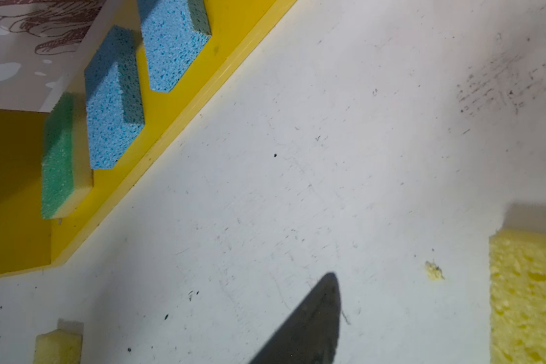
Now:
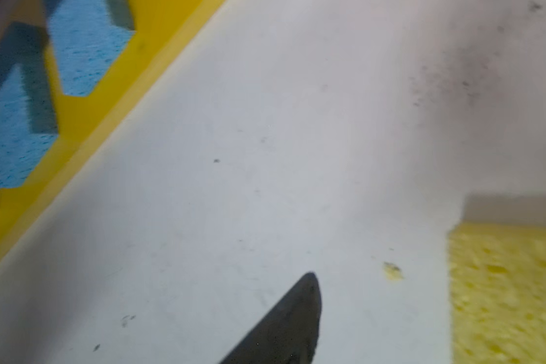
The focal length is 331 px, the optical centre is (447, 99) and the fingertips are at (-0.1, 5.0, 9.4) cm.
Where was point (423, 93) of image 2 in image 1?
[469, 101]
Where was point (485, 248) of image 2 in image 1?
[527, 255]
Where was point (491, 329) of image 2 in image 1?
[531, 336]
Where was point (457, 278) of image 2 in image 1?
[498, 282]
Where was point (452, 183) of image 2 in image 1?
[495, 190]
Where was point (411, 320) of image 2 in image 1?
[450, 321]
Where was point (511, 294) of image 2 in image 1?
out of view
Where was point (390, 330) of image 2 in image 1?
[430, 329]
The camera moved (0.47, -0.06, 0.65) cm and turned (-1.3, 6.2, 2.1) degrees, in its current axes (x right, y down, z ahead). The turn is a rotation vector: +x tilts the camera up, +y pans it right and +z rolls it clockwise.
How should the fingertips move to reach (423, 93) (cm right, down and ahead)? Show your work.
In image 1: (469, 101)
Lens distortion: small
With the camera's turn undone = (469, 101) rotated by (1.3, -6.2, -2.1) degrees = (433, 93)
Disparity in x = 433 - 423 = 10 px
Pixels from centre = 433 - 447 = -14 px
Depth = (focal length × move right - pixels from centre × move ahead) / disparity = (331 × 0.47 - (-14) × 0.65) / 10 = (155.57 - (-9.1)) / 10 = 164.67 / 10 = 16.5 cm
Right of the camera = (x - centre x) × depth / focal length = (423 - 447) × 16.5 / 331 = -1.2 cm
Down from the camera = (y - centre y) × depth / focal length = (93 - 99) × 16.5 / 331 = -0.3 cm
Offset = (right, down, depth) - fingertips = (-1.2, -0.3, 16.5) - (-0.1, 5.0, 9.4) = (-1.1, -5.3, 7.1) cm
Between the fingers? no
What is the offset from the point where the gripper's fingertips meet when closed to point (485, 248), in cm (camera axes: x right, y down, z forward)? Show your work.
In image 1: (527, 255)
Lens distortion: small
With the camera's turn undone = (527, 255) rotated by (1.3, -6.2, -2.1) degrees = (495, 241)
Disparity in x = 495 - 485 = 10 px
Pixels from centre = 495 - 447 = 48 px
Depth = (focal length × move right - pixels from centre × move ahead) / disparity = (331 × 0.47 - 48 × 0.65) / 10 = (155.57 - 31.2) / 10 = 124.37 / 10 = 12.4 cm
Right of the camera ≈ 1.4 cm
Down from the camera ≈ 5.3 cm
Offset = (right, down, depth) - fingertips = (1.4, 5.3, 12.4) - (-0.1, 5.0, 9.4) = (1.5, 0.3, 3.0) cm
Between the fingers? no
